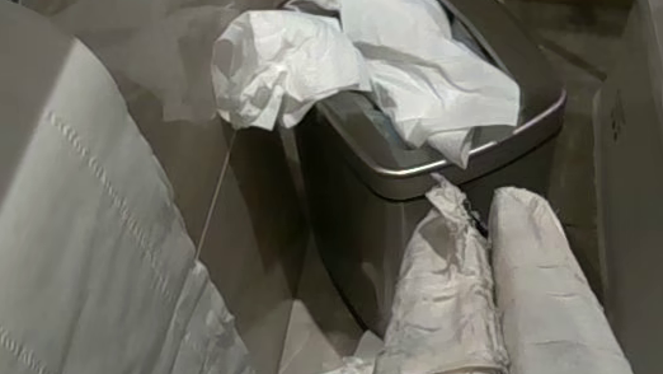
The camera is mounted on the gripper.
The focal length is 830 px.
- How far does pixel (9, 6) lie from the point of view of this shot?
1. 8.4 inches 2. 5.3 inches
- 1.
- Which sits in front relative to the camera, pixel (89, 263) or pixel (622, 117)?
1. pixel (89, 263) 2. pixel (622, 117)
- 1.
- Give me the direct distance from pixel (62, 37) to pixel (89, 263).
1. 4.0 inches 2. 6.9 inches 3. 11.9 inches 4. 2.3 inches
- 4.
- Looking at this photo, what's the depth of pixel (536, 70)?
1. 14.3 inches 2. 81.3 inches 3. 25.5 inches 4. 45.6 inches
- 3.
